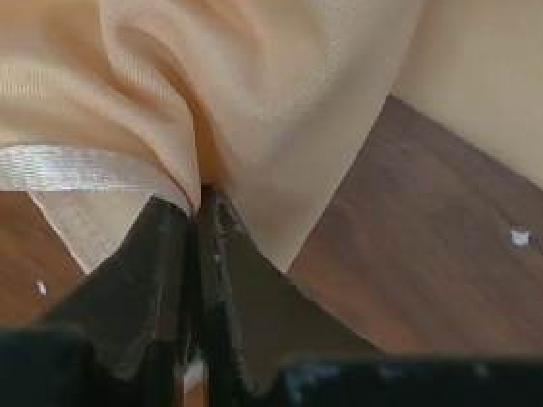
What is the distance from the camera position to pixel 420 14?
0.16m

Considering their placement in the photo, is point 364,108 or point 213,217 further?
point 364,108

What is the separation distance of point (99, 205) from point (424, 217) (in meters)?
0.08

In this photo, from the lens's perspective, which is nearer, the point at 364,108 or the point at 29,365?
the point at 29,365

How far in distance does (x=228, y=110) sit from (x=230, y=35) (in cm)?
1.4

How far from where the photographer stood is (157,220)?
0.12 m

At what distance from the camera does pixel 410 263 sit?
20.5cm

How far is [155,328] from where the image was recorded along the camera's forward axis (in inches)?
3.20

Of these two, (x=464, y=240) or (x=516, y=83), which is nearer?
(x=516, y=83)

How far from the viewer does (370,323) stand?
8.68 inches

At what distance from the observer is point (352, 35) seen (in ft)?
0.44

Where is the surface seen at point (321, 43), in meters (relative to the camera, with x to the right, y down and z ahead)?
(0.009, -0.028, 0.133)

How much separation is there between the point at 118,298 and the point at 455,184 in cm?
11.6

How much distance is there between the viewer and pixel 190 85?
5.39 inches

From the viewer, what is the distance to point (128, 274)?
9.9 cm

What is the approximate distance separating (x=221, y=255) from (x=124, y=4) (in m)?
0.05

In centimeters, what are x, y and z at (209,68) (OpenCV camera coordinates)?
(-1.1, -2.4, 13.5)

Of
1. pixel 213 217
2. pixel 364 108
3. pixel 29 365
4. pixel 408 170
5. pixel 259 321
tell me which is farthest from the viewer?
pixel 408 170

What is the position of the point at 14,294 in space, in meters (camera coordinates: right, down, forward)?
(-0.083, 0.029, 0.243)

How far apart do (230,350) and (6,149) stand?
84 millimetres

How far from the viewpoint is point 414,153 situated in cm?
18.4

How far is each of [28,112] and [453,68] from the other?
0.290 feet

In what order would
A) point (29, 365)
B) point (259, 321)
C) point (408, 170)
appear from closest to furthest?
point (29, 365) < point (259, 321) < point (408, 170)
